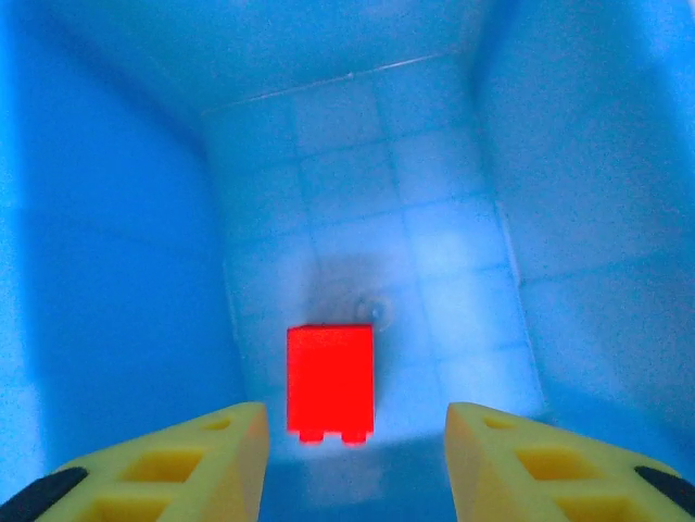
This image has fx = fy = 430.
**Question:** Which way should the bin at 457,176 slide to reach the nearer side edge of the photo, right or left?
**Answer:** right

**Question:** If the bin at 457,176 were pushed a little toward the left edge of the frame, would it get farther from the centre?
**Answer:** no

